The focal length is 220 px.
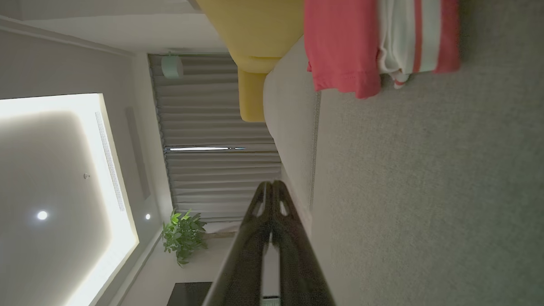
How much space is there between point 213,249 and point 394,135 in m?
3.841

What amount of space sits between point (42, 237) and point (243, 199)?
275.3cm

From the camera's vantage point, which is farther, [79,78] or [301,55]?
[79,78]

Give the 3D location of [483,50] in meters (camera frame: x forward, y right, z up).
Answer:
(0.109, 0.105, 0.051)

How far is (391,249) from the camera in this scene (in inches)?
6.74

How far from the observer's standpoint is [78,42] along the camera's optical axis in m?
2.203

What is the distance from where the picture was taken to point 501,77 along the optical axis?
0.332ft

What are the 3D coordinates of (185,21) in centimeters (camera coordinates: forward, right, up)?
(176.5, -67.2, 101.7)

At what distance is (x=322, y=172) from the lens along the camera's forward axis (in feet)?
1.143

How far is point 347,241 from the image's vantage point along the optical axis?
0.247m

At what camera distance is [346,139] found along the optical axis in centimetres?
25.4

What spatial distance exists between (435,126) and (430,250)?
0.260ft

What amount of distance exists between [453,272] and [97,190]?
3.365 meters

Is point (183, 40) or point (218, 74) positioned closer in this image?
point (183, 40)

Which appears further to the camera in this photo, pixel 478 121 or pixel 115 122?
pixel 115 122

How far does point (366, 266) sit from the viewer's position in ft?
0.674

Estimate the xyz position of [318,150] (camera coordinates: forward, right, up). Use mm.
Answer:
(390, 82, 4)

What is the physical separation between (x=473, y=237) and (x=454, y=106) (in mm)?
72

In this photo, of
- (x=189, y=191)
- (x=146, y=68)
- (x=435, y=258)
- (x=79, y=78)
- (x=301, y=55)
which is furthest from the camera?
(x=189, y=191)

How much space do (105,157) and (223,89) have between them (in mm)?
1913

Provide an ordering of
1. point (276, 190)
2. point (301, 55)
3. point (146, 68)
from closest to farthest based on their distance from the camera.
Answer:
point (276, 190)
point (301, 55)
point (146, 68)

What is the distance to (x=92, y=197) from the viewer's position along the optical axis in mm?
2531

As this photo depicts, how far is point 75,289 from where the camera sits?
7.095ft
